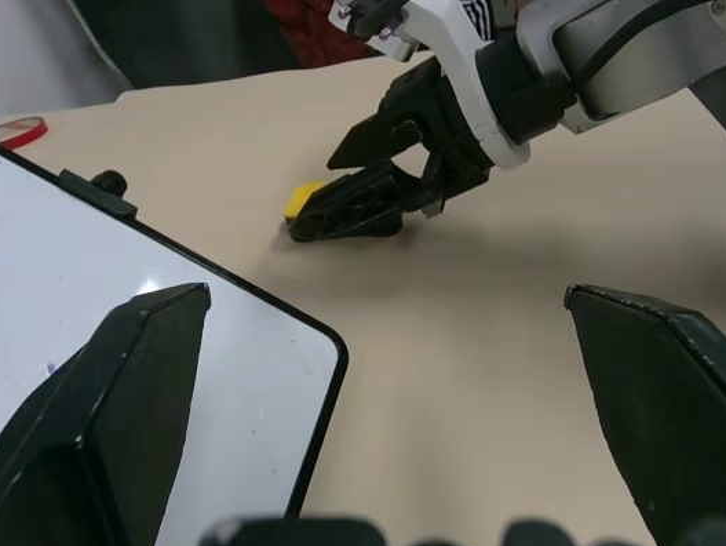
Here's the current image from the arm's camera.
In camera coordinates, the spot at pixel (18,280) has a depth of 0.198 meters.
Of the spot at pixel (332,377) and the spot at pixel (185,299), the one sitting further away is the spot at pixel (332,377).
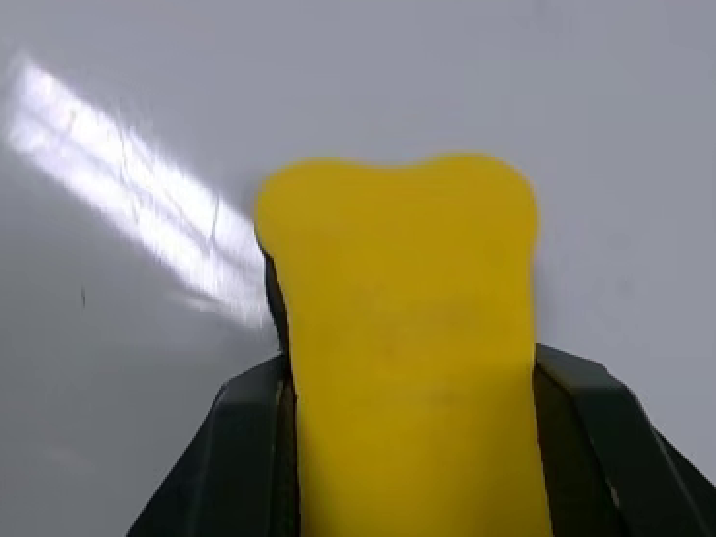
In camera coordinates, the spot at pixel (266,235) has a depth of 0.097 meters.
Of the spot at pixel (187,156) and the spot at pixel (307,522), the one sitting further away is the spot at pixel (187,156).
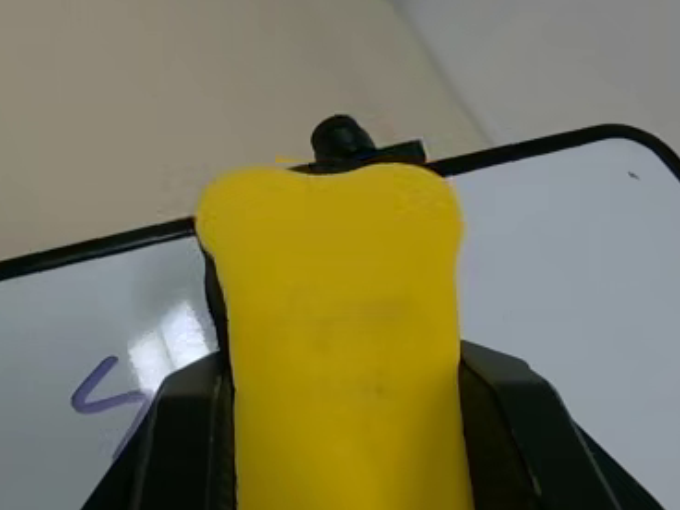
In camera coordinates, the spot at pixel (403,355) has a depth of 0.092 meters.
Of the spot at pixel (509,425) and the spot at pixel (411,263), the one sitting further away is the spot at pixel (411,263).
